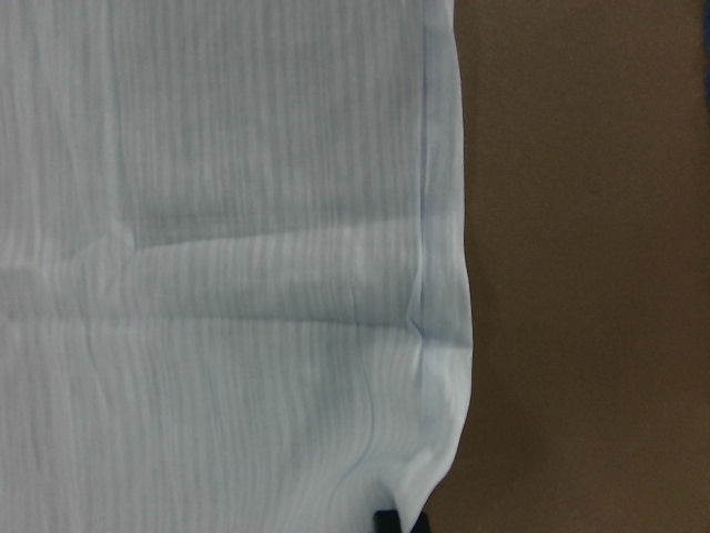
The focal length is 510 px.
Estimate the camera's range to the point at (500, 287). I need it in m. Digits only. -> 0.184
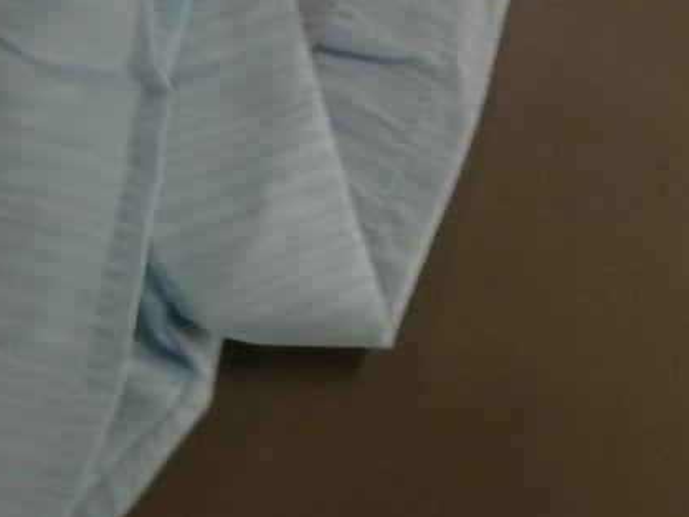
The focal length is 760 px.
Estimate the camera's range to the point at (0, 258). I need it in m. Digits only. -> 0.155
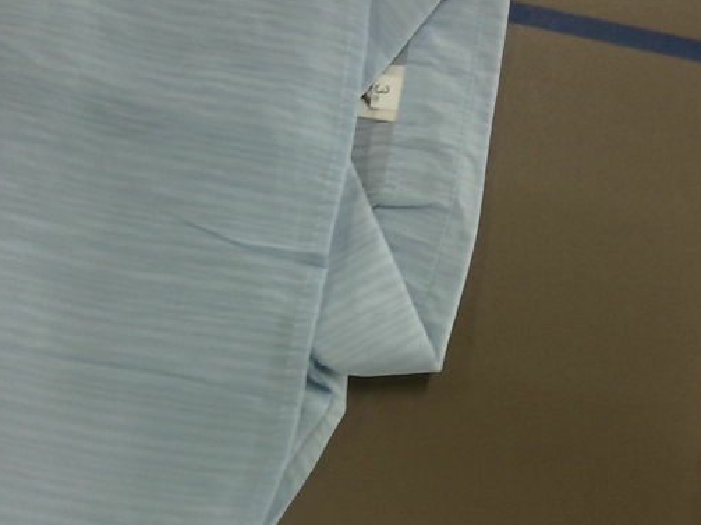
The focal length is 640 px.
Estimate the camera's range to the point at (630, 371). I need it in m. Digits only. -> 0.263
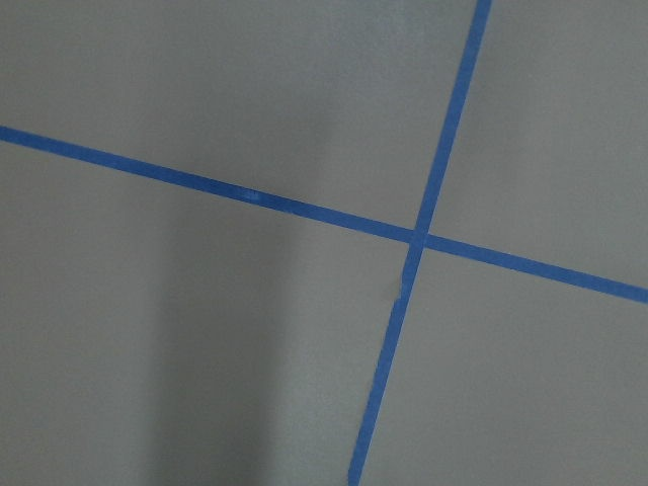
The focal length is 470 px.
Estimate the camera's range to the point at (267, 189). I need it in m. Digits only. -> 0.327
